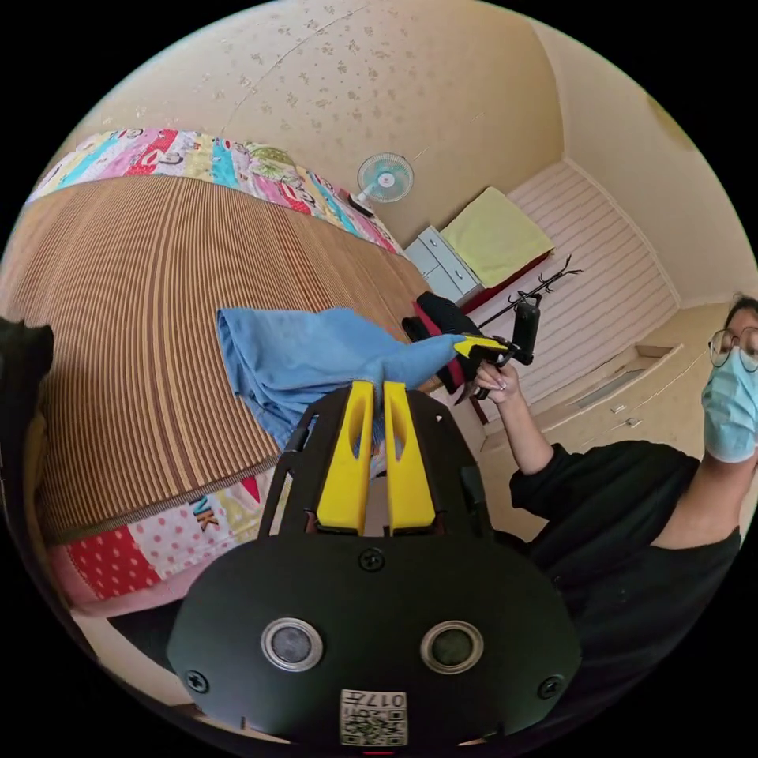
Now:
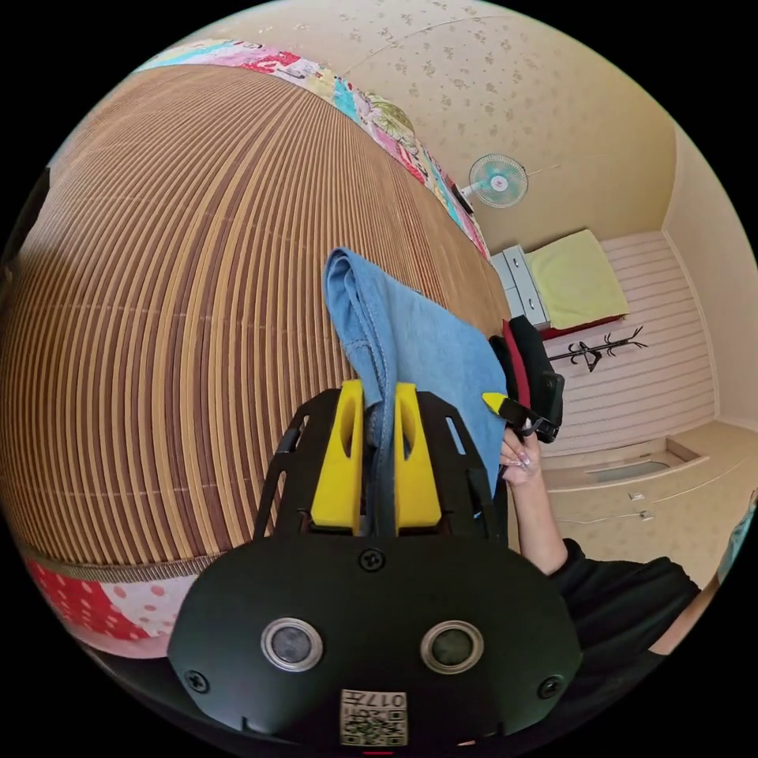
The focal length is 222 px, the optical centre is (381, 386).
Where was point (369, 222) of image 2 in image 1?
[252, 279]
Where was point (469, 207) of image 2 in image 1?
[368, 211]
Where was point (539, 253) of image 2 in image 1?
[453, 226]
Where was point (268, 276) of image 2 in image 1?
[193, 346]
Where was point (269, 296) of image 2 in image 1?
[196, 356]
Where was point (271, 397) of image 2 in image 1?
[209, 406]
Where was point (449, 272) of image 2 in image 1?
[341, 283]
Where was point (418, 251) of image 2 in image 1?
[304, 280]
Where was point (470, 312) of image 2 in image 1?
[371, 307]
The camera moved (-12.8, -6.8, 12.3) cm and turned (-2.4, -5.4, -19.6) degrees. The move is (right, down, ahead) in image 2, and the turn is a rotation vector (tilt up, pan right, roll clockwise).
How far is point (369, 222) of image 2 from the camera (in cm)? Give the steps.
Same point in image 1: (252, 279)
Lens distortion: too large to triangulate
Estimated depth ≈ 29.3 cm
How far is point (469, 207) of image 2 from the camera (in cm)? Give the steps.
Same point in image 1: (368, 211)
Lens distortion: too large to triangulate
Estimated depth ≈ 114.8 cm
